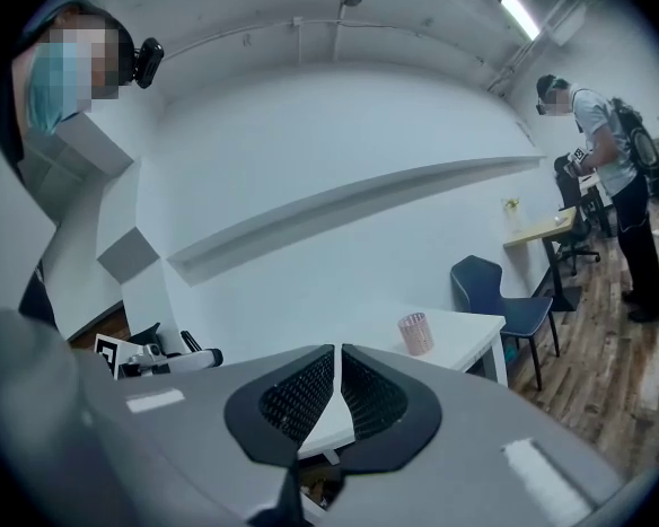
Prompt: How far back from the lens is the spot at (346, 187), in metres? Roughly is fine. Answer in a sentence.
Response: In this image, the depth of the spot at (346, 187) is roughly 0.87m.

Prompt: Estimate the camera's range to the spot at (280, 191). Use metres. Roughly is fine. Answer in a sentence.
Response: As far as I can tell, the spot at (280, 191) is 0.80m from the camera.

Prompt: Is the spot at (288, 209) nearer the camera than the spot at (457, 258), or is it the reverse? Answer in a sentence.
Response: Looking at the spot at (288, 209) and the spot at (457, 258), what sits nearer the lens is the spot at (288, 209).

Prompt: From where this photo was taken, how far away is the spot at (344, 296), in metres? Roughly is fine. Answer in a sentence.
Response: The distance from the camera to the spot at (344, 296) is 0.90m.

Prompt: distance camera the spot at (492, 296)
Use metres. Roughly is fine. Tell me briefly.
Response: Measured from the camera, the spot at (492, 296) is 0.84m away.

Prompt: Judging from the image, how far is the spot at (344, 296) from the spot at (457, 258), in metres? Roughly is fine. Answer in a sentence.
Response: The distance of the spot at (344, 296) from the spot at (457, 258) is about 0.82m.

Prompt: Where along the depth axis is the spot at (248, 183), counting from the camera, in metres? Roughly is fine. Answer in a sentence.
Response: In this image, the depth of the spot at (248, 183) is roughly 0.79m.

